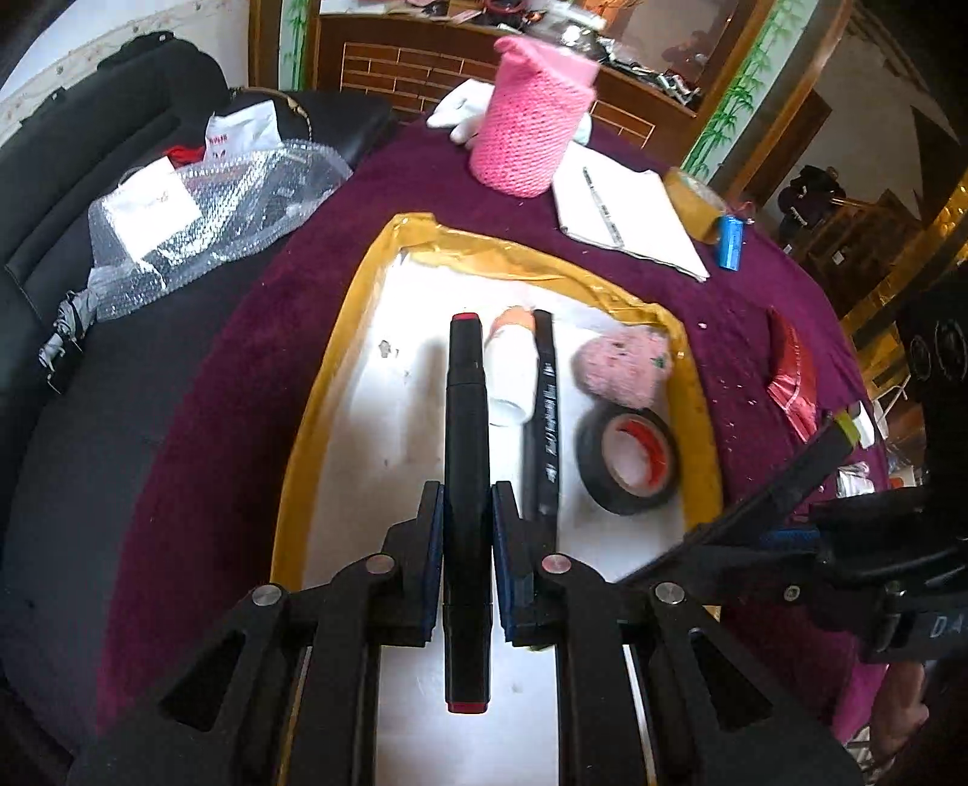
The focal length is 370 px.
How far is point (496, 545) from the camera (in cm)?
9.8
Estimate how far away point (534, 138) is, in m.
0.23
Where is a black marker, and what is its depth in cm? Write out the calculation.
Location: (465, 454)
Endpoints: (444, 513), (487, 513)
Apparent size = 487 - 444 = 43 px
Actual size ~ 1.3 cm
Depth = focal length * actual size / apparent size = 370 * 1.3 / 43 = 11.2 cm
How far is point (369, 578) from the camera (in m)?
0.07
